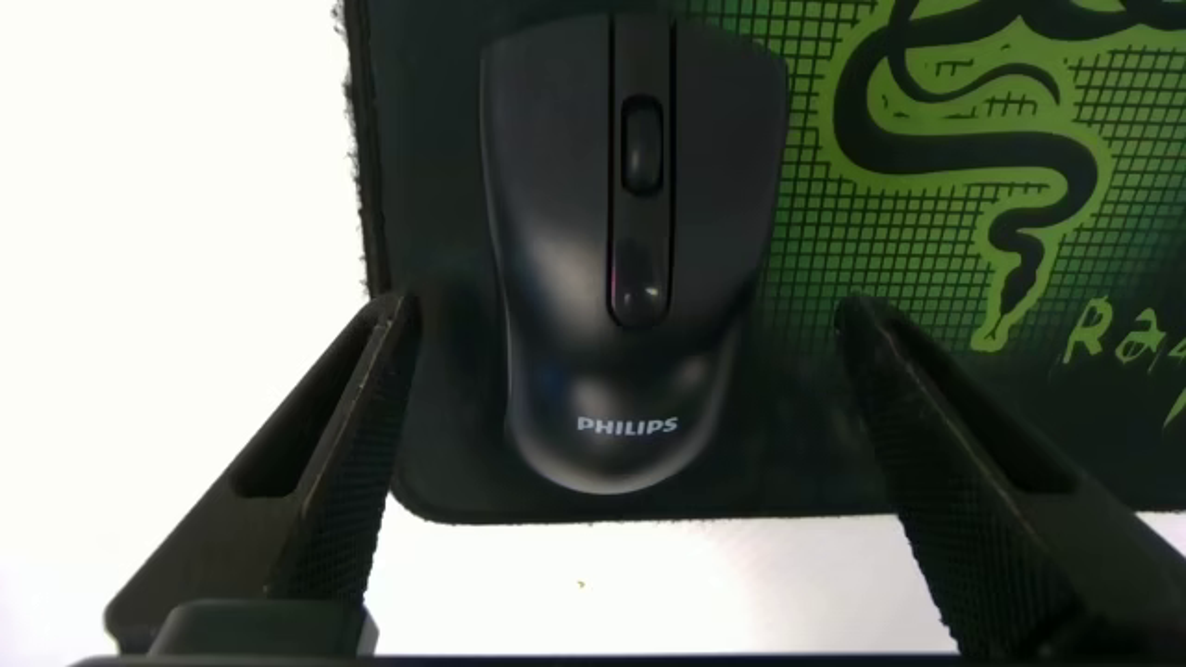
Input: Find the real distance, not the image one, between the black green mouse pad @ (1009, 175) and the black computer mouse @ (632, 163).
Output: 10.3 centimeters
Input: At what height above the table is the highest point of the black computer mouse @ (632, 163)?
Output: 4.0 centimeters
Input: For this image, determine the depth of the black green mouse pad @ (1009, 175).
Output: 14.2 centimeters
